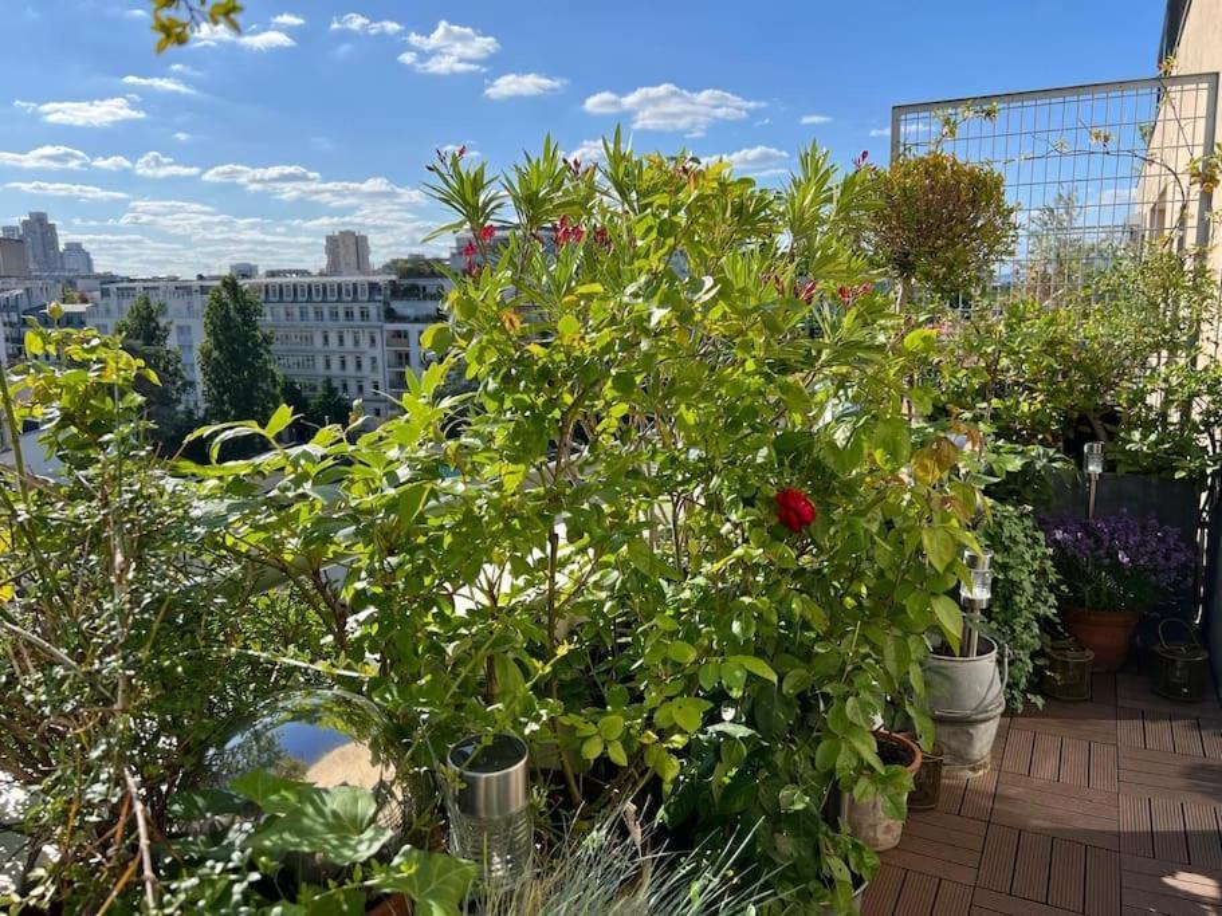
In the depth comparison of the terracotta pot at x=872, y=808 and the leafy bush at x=1018, y=594, the closer one is the terracotta pot.
